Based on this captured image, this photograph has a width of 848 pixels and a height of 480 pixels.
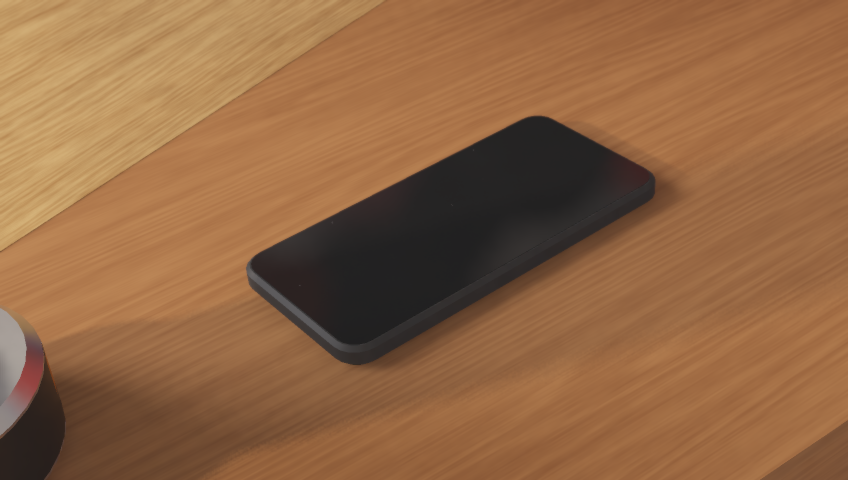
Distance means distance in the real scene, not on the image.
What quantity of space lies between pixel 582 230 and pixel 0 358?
0.645 ft

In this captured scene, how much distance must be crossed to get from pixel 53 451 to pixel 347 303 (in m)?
0.10

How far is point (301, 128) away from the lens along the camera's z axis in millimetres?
540

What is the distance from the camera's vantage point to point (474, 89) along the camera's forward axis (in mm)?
554

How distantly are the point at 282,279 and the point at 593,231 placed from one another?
11.0cm

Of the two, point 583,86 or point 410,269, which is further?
point 583,86

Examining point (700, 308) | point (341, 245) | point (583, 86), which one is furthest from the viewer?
point (583, 86)

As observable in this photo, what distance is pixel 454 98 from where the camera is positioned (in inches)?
21.63

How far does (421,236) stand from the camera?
460mm

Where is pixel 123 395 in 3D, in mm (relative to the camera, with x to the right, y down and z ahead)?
(-95, 49, 418)

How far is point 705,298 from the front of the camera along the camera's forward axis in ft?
1.42

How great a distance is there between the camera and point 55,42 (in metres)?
0.62

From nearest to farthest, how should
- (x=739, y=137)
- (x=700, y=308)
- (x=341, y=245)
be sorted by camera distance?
(x=700, y=308)
(x=341, y=245)
(x=739, y=137)

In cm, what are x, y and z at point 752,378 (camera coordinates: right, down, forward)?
(10.0, 4.2, 40.2)

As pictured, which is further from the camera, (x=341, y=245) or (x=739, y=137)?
(x=739, y=137)

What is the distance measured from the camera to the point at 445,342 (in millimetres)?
426

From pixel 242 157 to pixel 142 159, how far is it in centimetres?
4.1

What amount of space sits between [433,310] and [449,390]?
0.03 m

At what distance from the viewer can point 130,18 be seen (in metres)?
0.63

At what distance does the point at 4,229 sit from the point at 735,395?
0.28 m

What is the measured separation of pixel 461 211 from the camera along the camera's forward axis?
470 millimetres

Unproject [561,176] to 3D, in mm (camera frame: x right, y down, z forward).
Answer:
(50, -23, 482)

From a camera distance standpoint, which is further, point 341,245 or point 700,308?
point 341,245
